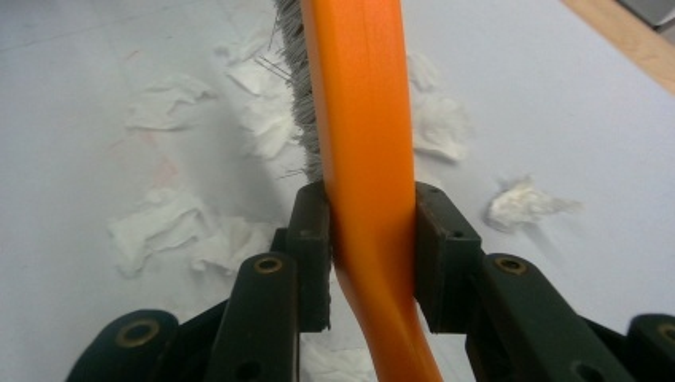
closer to camera: pixel (513, 183) or pixel (312, 317)?

Between pixel (513, 183) and pixel (312, 317), the one that comes first in depth is pixel (312, 317).

Can you measure pixel (209, 163) to pixel (187, 277) (inches)?

Measured in 3D, the distance from pixel (209, 163) to pixel (187, 277) is 3 inches.

Straight-line distance, pixel (312, 317) to pixel (513, 183) (inches)?

Straight-line distance, pixel (312, 317) to pixel (513, 183): 8 inches.

Say which is nearer to the lens: pixel (475, 269) or pixel (209, 163).

Of pixel (475, 269) and pixel (209, 163), nearest the camera position is pixel (475, 269).

Any idea how far pixel (438, 156) is from pixel (475, 269) (inches)?

The vector from pixel (438, 156) to pixel (475, 269) has a length of 7 inches.

Quick one: depth of pixel (74, 88) (inches)?

The distance between the lens and pixel (74, 88) is 9 inches.

What is the distance between the camera and pixel (438, 156) (inches)?

The range from the camera to pixel (438, 156) is 9 inches.

From where this photo was taken, how far away is pixel (187, 277) (inches)?

The camera is separated from pixel (187, 277) by 7 inches.

